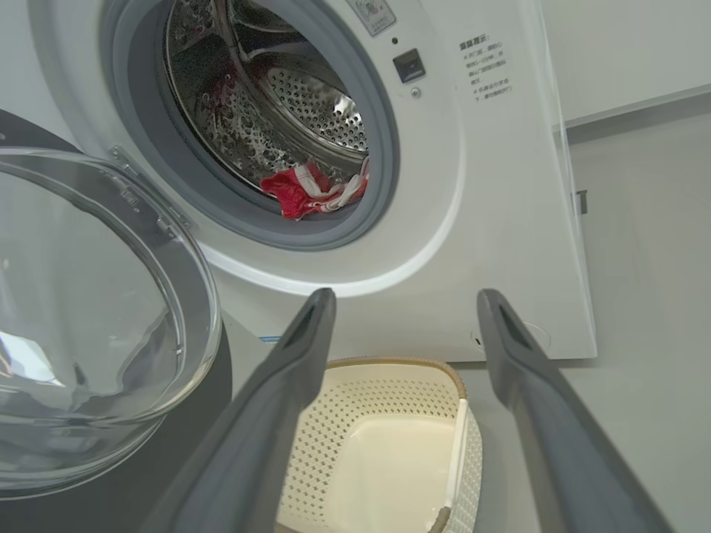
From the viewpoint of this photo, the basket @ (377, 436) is 565 millimetres away.
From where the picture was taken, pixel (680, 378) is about 407 millimetres away.
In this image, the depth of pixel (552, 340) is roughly 446 millimetres.
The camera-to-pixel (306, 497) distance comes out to 501 millimetres.
